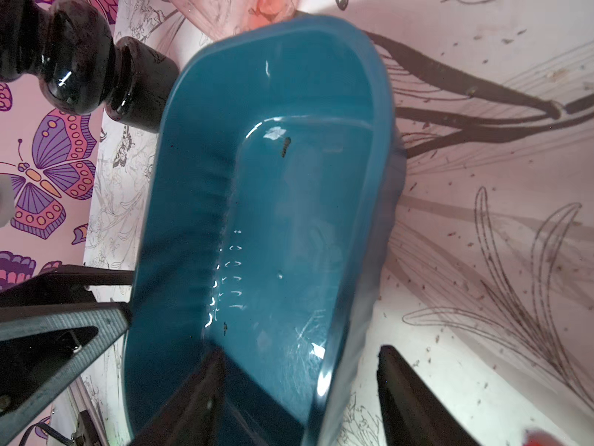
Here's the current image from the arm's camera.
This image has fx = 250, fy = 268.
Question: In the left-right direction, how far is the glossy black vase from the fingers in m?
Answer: Left: 0.239 meters.

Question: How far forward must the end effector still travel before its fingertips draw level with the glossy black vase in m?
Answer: 0.180 meters.

